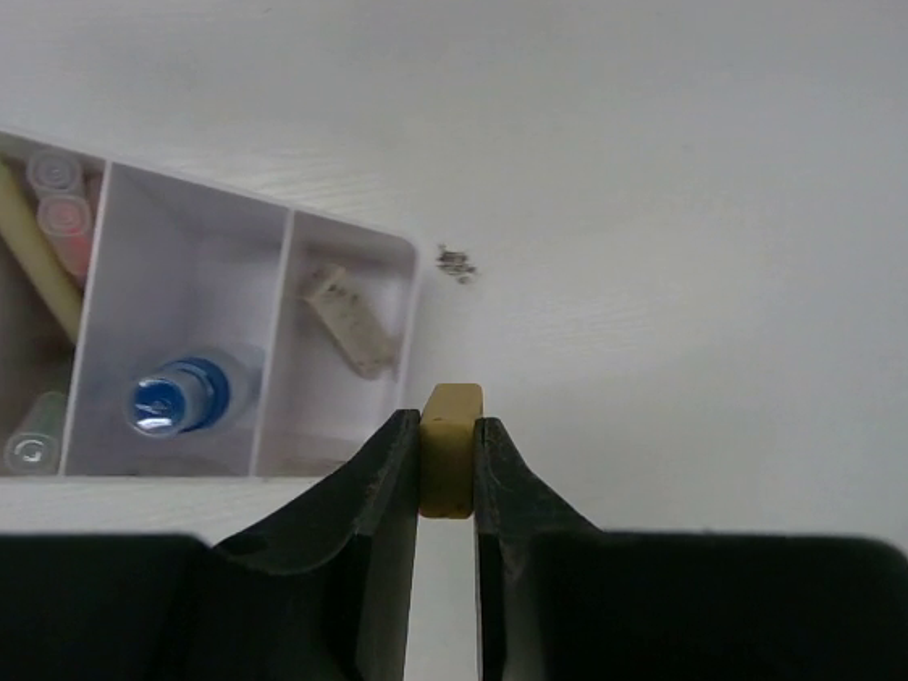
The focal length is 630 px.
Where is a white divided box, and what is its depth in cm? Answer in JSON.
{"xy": [201, 264], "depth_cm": 28.1}
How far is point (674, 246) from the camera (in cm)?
33.3
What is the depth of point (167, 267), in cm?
23.4
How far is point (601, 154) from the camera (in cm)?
32.4
